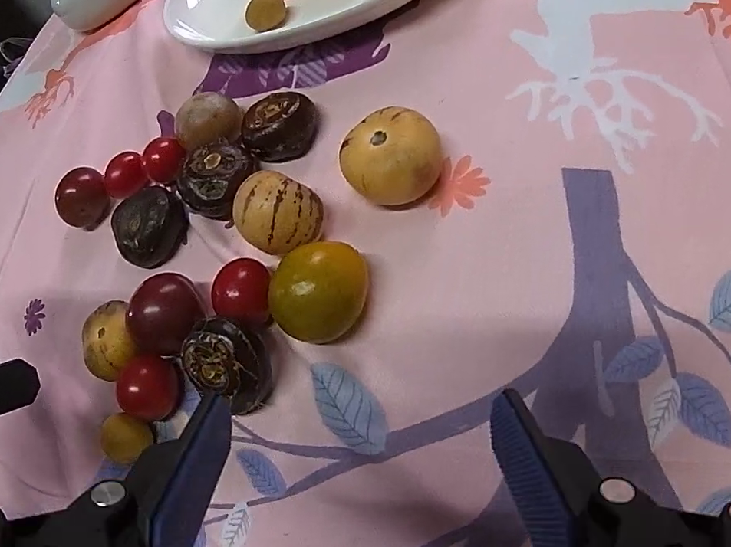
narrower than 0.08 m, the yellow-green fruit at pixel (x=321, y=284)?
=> Yes
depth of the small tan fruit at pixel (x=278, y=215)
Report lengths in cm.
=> About 19.4 cm from the camera.
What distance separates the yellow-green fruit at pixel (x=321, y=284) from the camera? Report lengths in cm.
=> 17.8 cm or so.
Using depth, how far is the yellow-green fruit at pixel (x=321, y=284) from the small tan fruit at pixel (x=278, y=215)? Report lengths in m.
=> roughly 0.038 m
